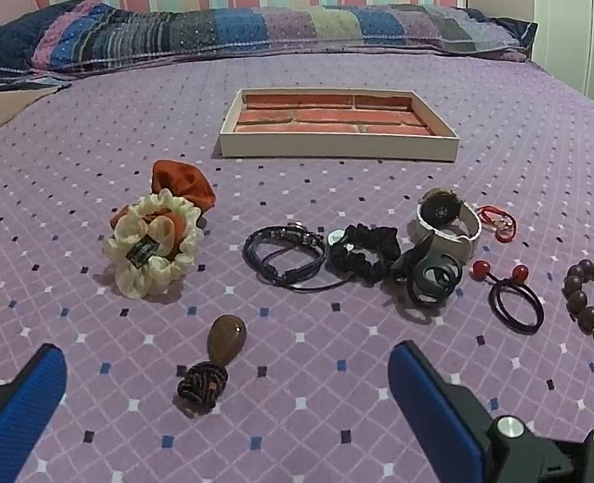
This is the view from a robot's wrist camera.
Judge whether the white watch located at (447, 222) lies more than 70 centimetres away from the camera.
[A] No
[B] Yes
[A] No
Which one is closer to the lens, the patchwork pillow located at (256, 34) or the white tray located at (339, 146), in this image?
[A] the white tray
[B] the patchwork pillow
[A] the white tray
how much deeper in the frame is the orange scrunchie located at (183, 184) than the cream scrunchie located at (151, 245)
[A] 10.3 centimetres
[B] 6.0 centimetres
[B] 6.0 centimetres
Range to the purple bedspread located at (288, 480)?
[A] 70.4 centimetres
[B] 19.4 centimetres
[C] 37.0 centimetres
[B] 19.4 centimetres
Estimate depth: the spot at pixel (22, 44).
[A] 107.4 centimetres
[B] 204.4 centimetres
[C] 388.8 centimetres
[A] 107.4 centimetres
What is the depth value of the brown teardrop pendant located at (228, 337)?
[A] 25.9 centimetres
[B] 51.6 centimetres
[A] 25.9 centimetres
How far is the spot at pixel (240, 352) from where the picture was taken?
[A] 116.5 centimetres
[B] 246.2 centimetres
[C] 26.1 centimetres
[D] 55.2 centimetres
[C] 26.1 centimetres
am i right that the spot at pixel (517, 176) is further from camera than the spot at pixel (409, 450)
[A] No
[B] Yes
[B] Yes
